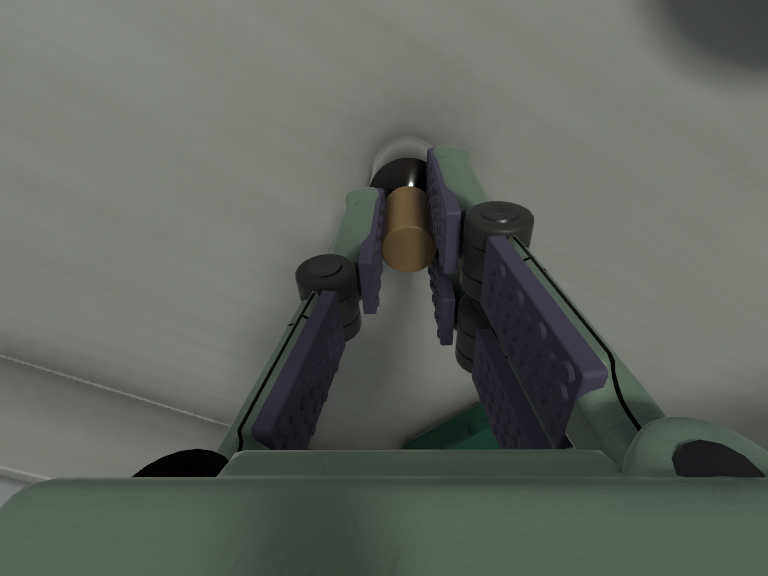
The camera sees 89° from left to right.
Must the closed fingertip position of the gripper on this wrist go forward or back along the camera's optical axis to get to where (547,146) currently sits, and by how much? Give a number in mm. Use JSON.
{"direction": "forward", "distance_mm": 39}

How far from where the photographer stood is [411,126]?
0.165 m

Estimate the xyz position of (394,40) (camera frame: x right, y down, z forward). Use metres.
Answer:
(0.004, -0.093, 0.147)

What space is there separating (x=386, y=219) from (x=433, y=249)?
0.75 inches

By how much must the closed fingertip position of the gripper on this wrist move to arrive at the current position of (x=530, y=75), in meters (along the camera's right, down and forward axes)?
(0.049, -0.064, 0.023)

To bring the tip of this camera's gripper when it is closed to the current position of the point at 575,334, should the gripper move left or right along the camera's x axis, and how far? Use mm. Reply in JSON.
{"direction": "right", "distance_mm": 20}

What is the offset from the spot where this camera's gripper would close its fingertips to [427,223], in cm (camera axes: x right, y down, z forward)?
(0.6, -0.2, -0.8)

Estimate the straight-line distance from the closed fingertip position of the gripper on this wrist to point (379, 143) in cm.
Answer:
6.1

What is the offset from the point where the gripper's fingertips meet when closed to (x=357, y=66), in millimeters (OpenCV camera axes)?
(-18, -68, 24)

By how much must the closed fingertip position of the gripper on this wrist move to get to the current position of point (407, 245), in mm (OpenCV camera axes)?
(0, 5, -10)

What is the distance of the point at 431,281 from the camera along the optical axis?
5.39 inches

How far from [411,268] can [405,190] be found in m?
0.030

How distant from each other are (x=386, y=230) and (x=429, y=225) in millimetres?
13

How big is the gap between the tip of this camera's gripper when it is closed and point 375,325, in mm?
113

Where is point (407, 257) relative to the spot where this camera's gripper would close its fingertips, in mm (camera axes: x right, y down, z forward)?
(0, 9, -7)

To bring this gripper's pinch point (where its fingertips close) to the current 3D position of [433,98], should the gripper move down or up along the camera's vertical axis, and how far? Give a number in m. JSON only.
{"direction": "up", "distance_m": 0.058}

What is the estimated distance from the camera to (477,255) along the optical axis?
0.286 ft

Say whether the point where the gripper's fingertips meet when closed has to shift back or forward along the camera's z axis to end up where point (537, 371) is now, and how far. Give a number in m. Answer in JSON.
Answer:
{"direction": "back", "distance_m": 0.064}

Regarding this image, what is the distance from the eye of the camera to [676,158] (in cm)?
16.9

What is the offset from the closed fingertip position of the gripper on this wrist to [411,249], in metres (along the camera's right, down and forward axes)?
(0.001, 0.006, -0.009)
